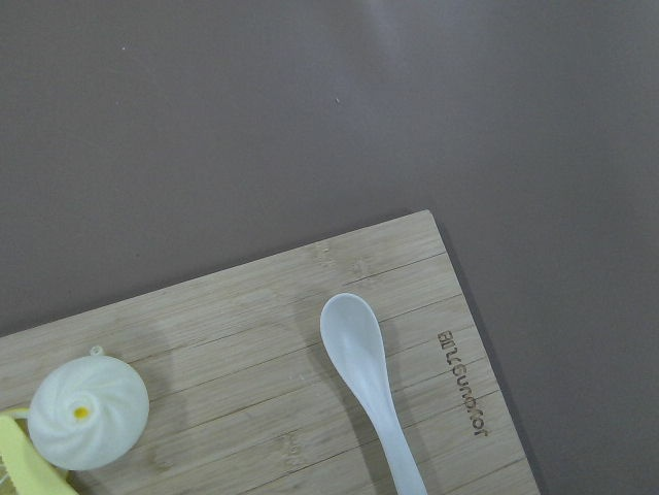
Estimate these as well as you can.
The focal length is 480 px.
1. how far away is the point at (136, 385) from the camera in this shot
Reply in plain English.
From the viewpoint of this photo, the point at (136, 385) is 0.269 m away.
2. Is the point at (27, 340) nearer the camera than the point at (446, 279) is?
yes
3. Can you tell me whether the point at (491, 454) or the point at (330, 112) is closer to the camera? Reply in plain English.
Between the point at (491, 454) and the point at (330, 112), the one more in the foreground is the point at (491, 454).
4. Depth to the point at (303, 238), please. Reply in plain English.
The range from the camera to the point at (303, 238) is 0.339 m.
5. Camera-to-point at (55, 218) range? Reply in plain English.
The point at (55, 218) is at a depth of 0.316 m.
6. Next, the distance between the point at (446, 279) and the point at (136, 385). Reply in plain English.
As the crow flies, the point at (446, 279) to the point at (136, 385) is 0.208 m.
